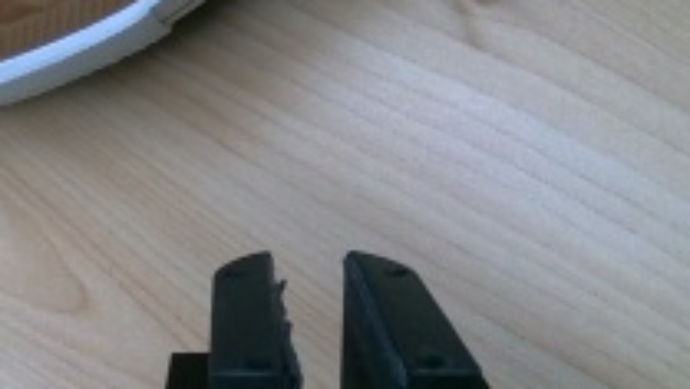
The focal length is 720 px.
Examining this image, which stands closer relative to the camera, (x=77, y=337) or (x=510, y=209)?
(x=77, y=337)

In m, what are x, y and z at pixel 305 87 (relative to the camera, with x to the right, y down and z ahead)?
(-0.011, -0.029, 0.197)

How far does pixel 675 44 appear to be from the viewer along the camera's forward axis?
0.690ft

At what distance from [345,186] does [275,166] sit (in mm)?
19

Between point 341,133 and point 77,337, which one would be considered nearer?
point 77,337

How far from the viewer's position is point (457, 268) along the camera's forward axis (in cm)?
18.7

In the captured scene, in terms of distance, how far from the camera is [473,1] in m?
0.209

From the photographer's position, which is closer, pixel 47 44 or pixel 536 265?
pixel 47 44

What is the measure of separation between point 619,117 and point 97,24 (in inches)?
5.33

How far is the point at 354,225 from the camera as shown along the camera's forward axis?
0.187 m

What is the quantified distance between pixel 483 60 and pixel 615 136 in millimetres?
40

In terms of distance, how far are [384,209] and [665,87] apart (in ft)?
0.271

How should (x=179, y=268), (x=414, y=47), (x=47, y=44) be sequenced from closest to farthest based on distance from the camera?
(x=47, y=44) < (x=179, y=268) < (x=414, y=47)

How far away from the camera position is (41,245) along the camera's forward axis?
0.583 feet

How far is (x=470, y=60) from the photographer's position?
0.668ft

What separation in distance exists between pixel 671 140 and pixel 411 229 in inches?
2.87

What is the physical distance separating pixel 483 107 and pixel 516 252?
4.0 cm

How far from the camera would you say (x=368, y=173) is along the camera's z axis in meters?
0.192

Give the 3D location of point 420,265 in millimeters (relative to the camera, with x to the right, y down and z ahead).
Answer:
(19, 18, 186)

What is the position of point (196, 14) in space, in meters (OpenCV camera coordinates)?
(-0.042, -0.050, 0.200)

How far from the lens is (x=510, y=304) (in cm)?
18.5

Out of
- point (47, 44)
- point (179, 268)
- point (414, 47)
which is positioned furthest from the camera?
point (414, 47)

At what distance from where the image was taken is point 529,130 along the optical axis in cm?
19.9
